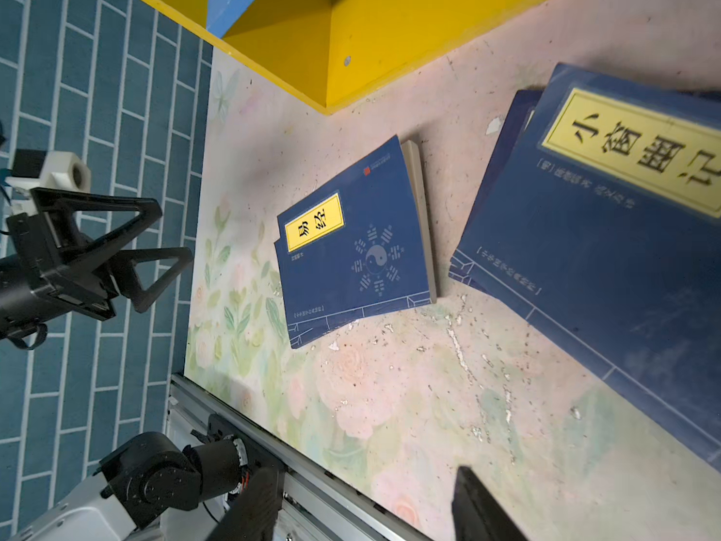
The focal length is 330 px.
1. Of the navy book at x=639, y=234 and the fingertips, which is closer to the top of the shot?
the navy book at x=639, y=234
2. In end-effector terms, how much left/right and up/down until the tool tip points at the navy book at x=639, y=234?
right 15.0 centimetres / up 3.8 centimetres
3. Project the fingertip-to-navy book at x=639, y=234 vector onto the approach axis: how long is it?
10.6 centimetres
